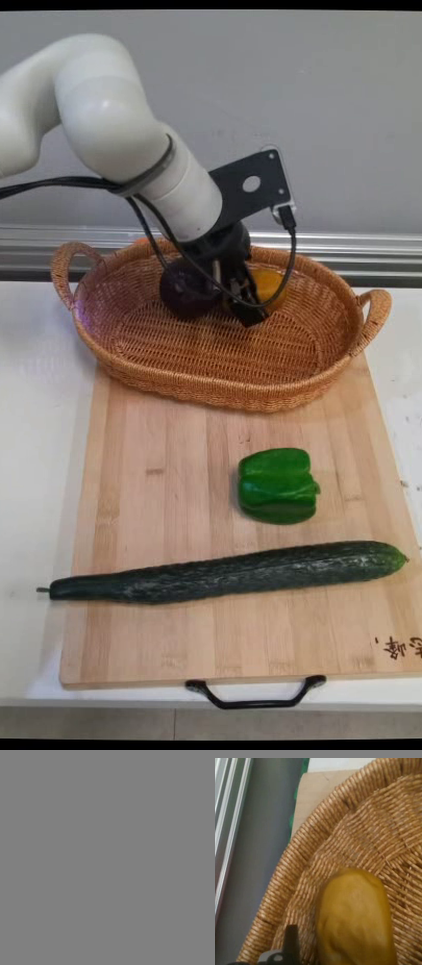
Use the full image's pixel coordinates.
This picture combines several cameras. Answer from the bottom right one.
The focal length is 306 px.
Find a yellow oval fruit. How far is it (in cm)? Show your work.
Pixel: (357, 925)
Endpoints: (315, 929), (391, 921)
Size in pixels = sqrt((391 - 315)^2 + (929 - 921)^2) = 76 px
True size: about 4.9 cm
Depth = focal length * true size / size in pixels = 306 * 4.9 / 76 = 19.7 cm
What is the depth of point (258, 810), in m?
0.49
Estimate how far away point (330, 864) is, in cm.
23.4
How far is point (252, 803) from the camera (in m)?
0.48
